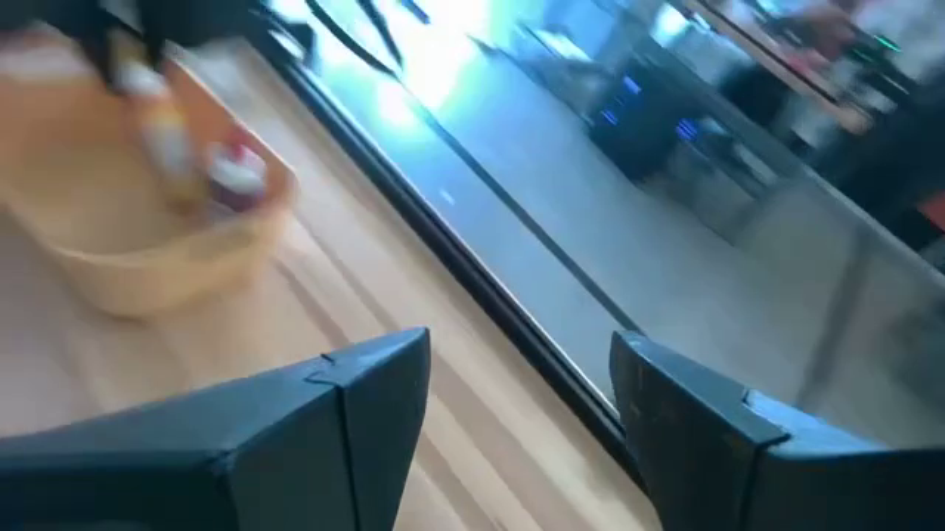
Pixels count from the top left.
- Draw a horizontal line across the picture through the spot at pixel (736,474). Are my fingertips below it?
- Nope.
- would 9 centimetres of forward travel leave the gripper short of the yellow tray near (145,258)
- Yep.
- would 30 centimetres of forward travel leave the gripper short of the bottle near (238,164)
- Nope.
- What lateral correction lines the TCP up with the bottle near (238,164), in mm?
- Left 166 millimetres.
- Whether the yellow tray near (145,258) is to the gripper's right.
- Nope.
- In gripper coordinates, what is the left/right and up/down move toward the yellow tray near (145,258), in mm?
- Left 195 millimetres, then down 31 millimetres.
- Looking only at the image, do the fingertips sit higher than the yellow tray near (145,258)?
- Nope.
